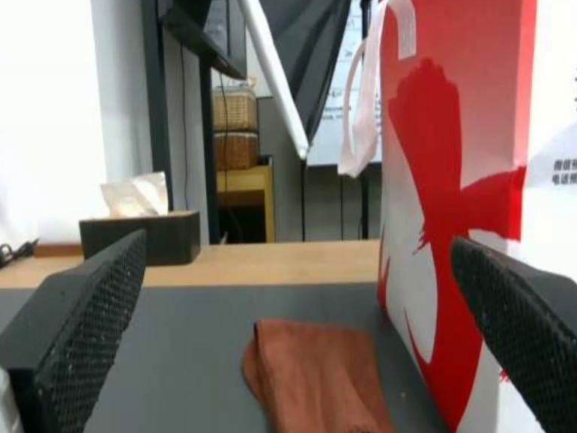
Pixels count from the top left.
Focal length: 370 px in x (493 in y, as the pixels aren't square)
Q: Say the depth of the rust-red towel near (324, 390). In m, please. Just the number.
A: 0.293
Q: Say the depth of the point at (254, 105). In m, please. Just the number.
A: 2.444
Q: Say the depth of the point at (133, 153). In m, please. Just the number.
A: 1.128
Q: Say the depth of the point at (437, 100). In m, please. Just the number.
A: 0.290
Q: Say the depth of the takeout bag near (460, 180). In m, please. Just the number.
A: 0.274
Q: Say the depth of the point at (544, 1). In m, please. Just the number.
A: 0.222
